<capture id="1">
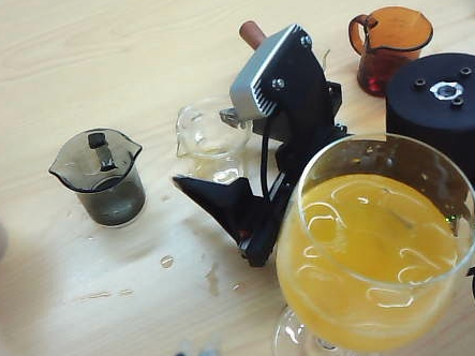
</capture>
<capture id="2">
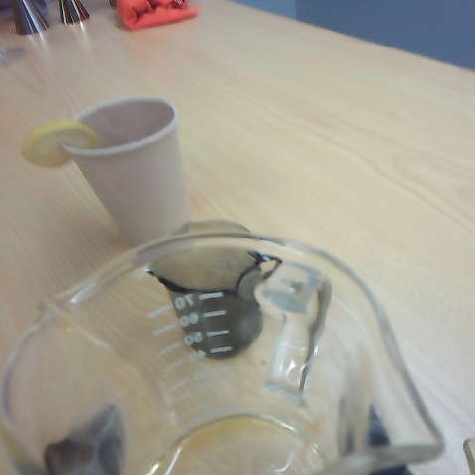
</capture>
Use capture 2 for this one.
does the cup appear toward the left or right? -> Left
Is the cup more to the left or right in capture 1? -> Right
